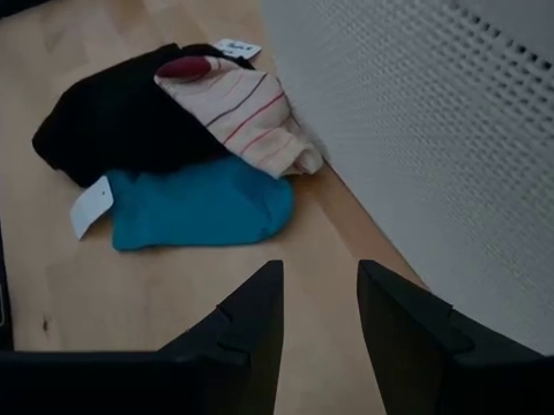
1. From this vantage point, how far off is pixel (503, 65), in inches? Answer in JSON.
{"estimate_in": 4.4}
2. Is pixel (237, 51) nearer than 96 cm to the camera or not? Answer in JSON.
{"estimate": true}
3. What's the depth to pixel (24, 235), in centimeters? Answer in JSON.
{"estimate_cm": 32.5}
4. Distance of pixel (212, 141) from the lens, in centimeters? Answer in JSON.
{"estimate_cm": 32.5}
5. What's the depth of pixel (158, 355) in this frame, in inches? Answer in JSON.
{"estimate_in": 1.4}
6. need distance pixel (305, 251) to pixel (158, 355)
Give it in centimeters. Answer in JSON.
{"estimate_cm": 25.3}
